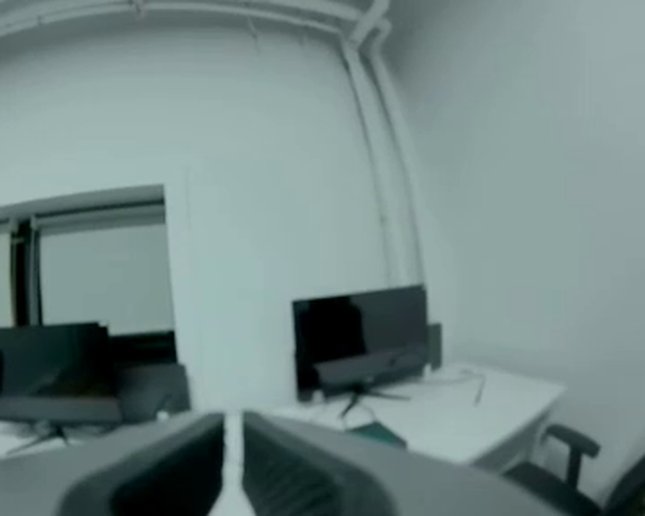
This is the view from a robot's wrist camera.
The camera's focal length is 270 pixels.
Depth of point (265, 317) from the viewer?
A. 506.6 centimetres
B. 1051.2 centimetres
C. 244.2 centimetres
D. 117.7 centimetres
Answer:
D.
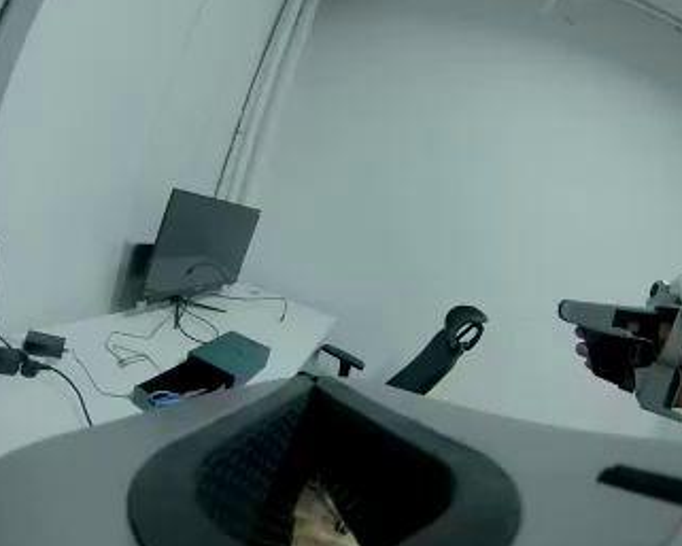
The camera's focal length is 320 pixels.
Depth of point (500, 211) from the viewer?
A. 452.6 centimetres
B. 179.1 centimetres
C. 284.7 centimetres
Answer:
B.
